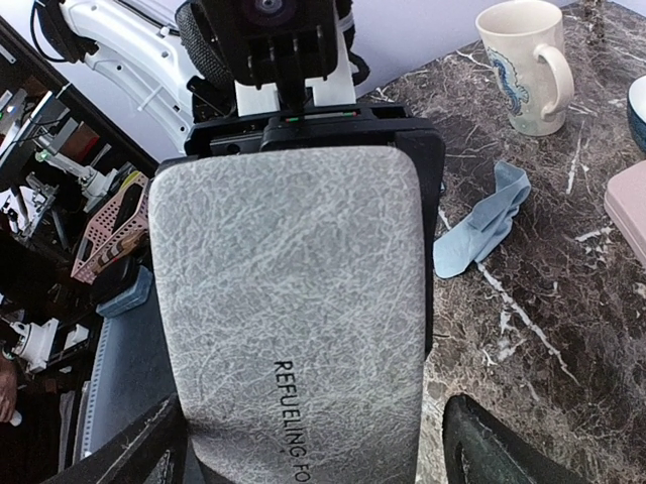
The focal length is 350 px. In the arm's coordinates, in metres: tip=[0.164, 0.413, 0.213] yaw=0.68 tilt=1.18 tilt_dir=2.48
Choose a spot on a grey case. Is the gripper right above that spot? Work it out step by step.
Grey case: pixel (288, 252)
Where the gripper would land: (314, 418)
Gap right in the image ≈ 0.018 m (measured in the arm's xy plane; from this camera angle, the point appears left of the landing spot)
Gap up in the image ≈ 0.028 m
Image right, in the arm's axes = (cos(yaw), sin(yaw)) = (cos(0.68), sin(0.68)) = (0.778, 0.629)
Image up, in the arm's axes = (-sin(yaw), cos(yaw)) = (-0.629, 0.778)
Move = gap right × image right + gap up × image up = 0.018 × (0.778, 0.629) + 0.028 × (-0.629, 0.778) = (-0.004, 0.033) m
New position = tip + move = (0.164, 0.413) + (-0.004, 0.033) = (0.160, 0.446) m
Length of the move = √((-0.004)² + 0.033²) = 0.033 m
Lined up (within 0.02 m)? 0.033 ≥ 0.02, so no
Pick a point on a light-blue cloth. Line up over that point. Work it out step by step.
Light-blue cloth: pixel (486, 227)
Where the gripper would land: (314, 418)
Gap right in the image ≈ 0.082 m
Gap up in the image ≈ 0.182 m
Image right, in the arm's axes = (cos(yaw), sin(yaw)) = (cos(0.68), sin(0.68)) = (0.778, 0.629)
Image up, in the arm's axes = (-sin(yaw), cos(yaw)) = (-0.629, 0.778)
Move = gap right × image right + gap up × image up = 0.082 × (0.778, 0.629) + 0.182 × (-0.629, 0.778) = (-0.051, 0.193) m
New position = tip + move = (0.164, 0.413) + (-0.051, 0.193) = (0.113, 0.606) m
Length of the move = √((-0.051)² + 0.193²) = 0.200 m
Lined up before the move (within 0.02 m)? 0.200 ≥ 0.02, so no
